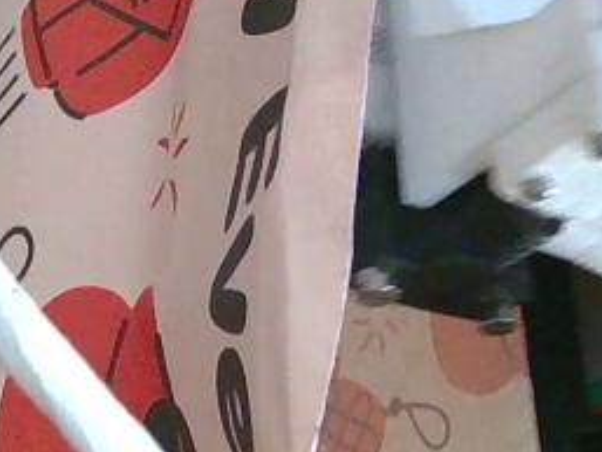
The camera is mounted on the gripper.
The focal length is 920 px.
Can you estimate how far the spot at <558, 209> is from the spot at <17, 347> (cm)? 6.3
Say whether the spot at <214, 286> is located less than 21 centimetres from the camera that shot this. yes
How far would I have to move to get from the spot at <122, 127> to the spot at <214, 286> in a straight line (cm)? 4.6
